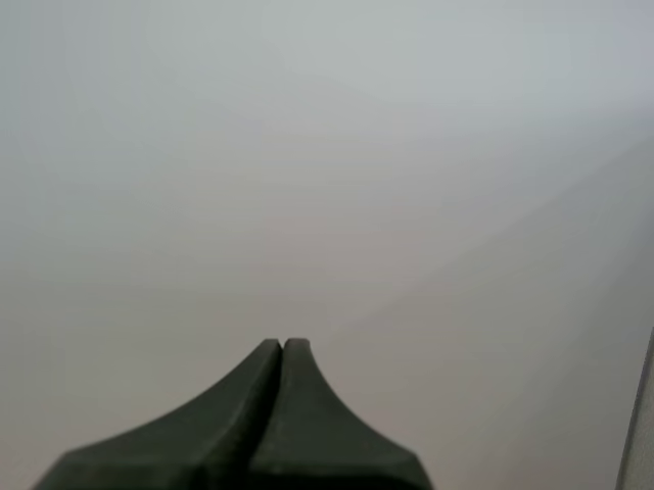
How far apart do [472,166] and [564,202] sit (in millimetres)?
125

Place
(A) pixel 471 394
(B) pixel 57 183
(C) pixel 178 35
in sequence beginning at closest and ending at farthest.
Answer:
(C) pixel 178 35, (B) pixel 57 183, (A) pixel 471 394

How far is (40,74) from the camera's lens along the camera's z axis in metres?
0.46

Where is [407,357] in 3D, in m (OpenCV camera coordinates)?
(0.104, 0.145, 0.528)

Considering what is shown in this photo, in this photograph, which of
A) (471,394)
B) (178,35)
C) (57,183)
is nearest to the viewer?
(178,35)

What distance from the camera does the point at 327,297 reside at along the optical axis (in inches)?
20.27

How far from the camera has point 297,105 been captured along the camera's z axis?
47.0cm

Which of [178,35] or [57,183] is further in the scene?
[57,183]

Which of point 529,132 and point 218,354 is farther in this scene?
point 218,354

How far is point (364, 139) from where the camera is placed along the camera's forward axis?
0.48 metres

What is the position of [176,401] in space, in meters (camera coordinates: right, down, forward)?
(-0.212, 0.212, 0.545)

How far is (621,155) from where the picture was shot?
0.48m

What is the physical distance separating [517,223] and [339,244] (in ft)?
0.74

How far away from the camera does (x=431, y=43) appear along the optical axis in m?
0.46

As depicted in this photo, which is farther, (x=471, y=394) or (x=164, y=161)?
(x=471, y=394)

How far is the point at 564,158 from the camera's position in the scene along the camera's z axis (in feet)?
1.58

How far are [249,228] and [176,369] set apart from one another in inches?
8.74

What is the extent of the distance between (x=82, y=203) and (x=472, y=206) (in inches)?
19.27

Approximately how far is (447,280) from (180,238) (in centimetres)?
34.5

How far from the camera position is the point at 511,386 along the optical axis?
20.94 inches

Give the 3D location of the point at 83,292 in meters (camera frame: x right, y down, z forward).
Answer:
(-0.326, 0.057, 0.520)

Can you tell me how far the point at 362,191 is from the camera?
1.606 feet

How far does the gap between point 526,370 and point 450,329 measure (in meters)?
0.12
